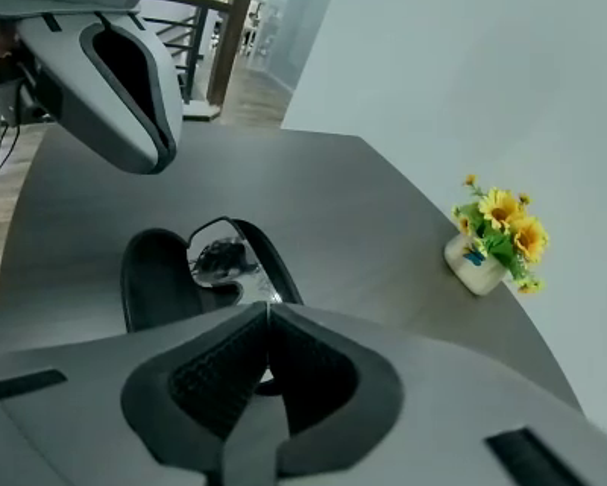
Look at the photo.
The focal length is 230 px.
How far into the scene is the spot at pixel [424, 277], counting from the camera?
Answer: approx. 36.8 centimetres
Which one is more distant from the lens: the spot at pixel [398, 66] or the spot at pixel [342, 205]?
Answer: the spot at pixel [398, 66]
Estimate the real-world distance between the spot at pixel [342, 205] and the spot at pixel [70, 181].
Answer: approx. 40.4 centimetres
Is the spot at pixel [295, 252] nearer than 19 centimetres to the camera or not? (yes/no)
Answer: no
What depth would a depth sensor at the camera report for the spot at pixel [179, 32]?
Answer: approx. 166.2 centimetres
Which of these two is further from the camera: the spot at pixel [70, 181], the spot at pixel [199, 5]?
Answer: the spot at pixel [199, 5]
How far does the spot at pixel [424, 277] sit from the spot at pixel [398, 66]?
Answer: approx. 56.3 centimetres
Measure the straight-line distance from the spot at pixel [199, 5] to the spot at pixel [295, 252].
Answer: approx. 185.8 centimetres
